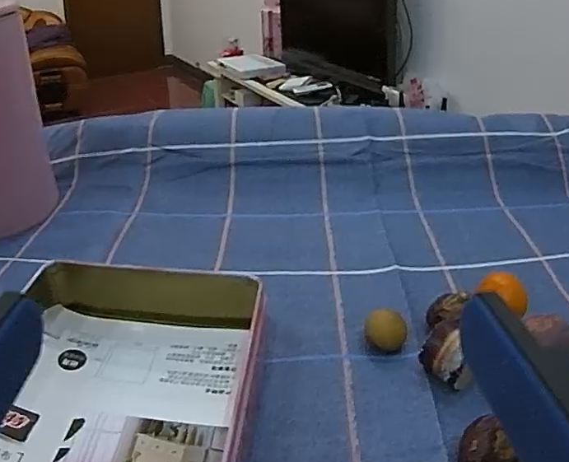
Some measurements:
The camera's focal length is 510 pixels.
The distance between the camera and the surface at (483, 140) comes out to 0.500 meters.
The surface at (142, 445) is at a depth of 0.248 meters.
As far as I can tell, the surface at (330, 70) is 1.978 meters from the camera.
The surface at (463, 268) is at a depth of 0.387 meters.
